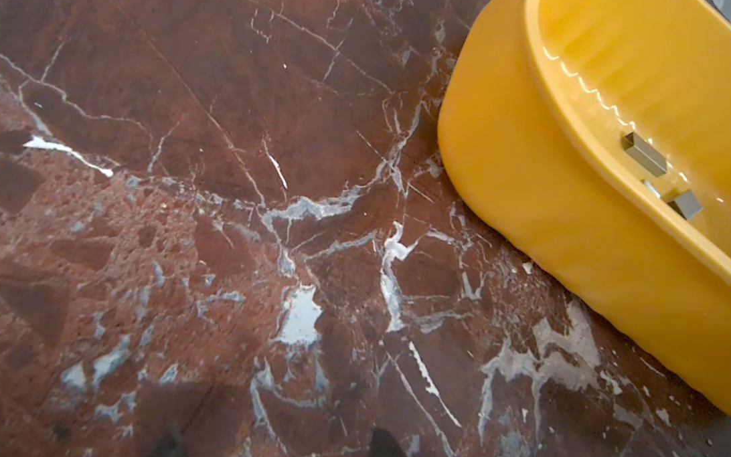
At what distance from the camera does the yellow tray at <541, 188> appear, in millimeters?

181 millimeters

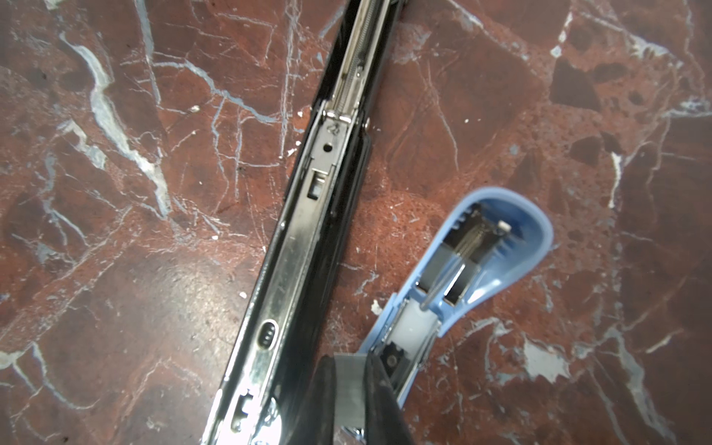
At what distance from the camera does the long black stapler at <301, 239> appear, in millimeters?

98 millimeters

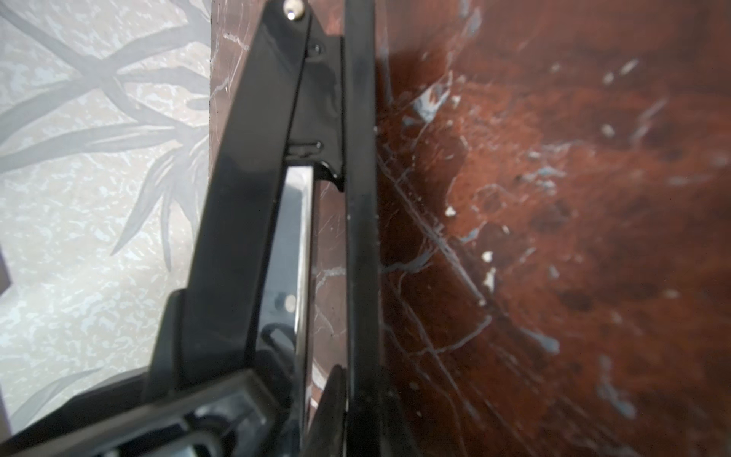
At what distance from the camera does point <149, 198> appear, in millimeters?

384 millimeters

